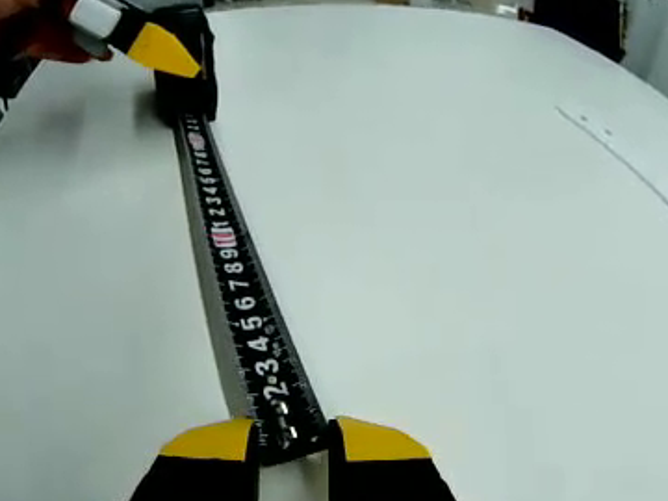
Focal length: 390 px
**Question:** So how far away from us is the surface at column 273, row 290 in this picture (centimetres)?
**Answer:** 17.6 cm or so.

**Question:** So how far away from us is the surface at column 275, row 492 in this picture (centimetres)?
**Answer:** 11.8 cm or so.

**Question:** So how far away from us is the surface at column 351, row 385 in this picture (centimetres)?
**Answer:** 14.9 cm or so.

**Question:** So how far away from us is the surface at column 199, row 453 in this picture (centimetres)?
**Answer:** 8.1 cm or so.

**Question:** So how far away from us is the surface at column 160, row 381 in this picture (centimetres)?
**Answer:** 14.0 cm or so.

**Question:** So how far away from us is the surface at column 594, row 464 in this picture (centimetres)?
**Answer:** 12.5 cm or so.

